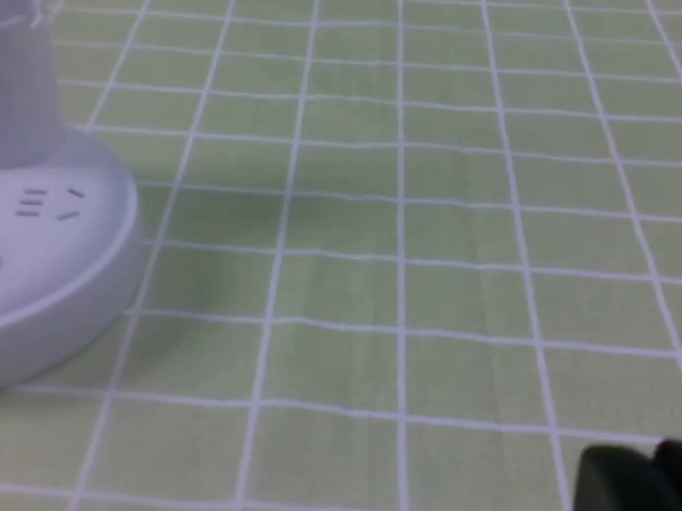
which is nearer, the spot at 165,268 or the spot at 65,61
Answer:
spot at 165,268
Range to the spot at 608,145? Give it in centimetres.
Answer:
42.3
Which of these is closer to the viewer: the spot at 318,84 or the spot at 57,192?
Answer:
spot at 57,192
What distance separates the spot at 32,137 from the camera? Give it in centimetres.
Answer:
33.0
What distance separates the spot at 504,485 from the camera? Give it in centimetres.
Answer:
27.4
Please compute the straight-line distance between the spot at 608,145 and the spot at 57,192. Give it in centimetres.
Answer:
24.8
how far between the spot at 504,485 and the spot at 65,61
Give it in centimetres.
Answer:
31.5
